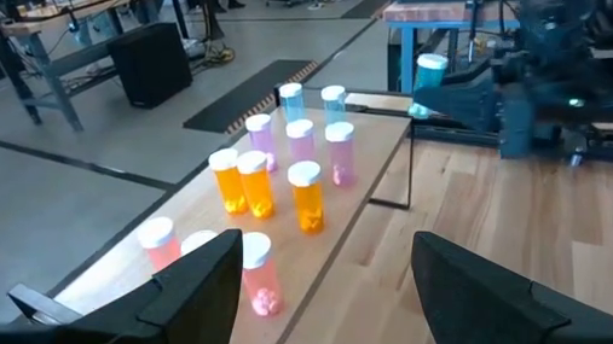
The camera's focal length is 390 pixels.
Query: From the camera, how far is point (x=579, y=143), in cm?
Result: 61.0 centimeters
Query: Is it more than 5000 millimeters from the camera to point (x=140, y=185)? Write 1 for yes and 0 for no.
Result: 0
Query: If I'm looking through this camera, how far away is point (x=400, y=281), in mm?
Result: 468 millimeters
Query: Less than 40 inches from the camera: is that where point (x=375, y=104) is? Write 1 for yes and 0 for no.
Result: 1
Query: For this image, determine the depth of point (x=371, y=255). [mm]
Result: 509 millimeters
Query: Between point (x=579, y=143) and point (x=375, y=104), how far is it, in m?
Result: 0.338 meters
